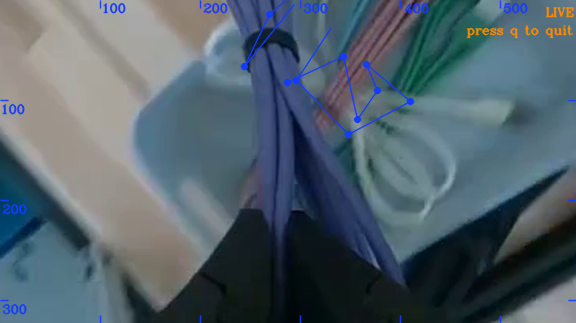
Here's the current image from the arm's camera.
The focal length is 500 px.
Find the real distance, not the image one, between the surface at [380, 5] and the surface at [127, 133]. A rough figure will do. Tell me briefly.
approx 176 mm
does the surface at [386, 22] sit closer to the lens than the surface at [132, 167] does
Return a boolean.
True
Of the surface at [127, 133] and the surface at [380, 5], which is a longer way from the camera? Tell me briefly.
The surface at [127, 133], by depth.
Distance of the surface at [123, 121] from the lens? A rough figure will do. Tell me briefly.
That's 326 mm.
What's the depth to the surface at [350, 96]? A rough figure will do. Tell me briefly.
The depth is 288 mm.
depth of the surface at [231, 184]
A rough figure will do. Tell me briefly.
I'd estimate 303 mm.
